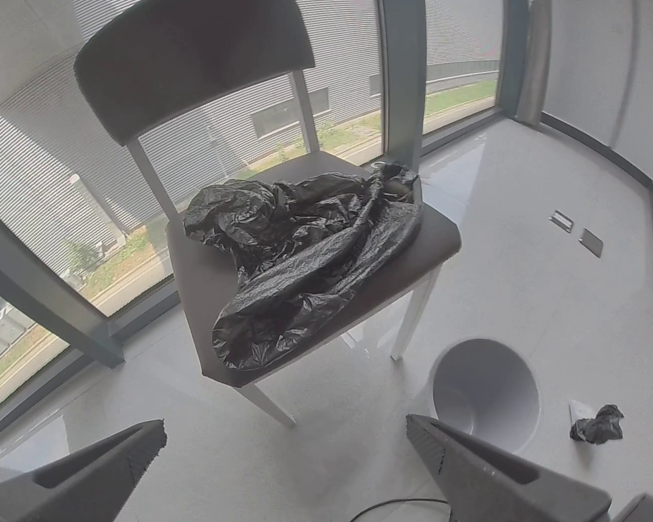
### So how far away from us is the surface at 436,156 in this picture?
~1.384 metres

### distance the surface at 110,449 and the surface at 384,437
~0.649 metres

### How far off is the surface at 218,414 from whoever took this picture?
~0.581 metres

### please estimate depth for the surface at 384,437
~0.542 metres

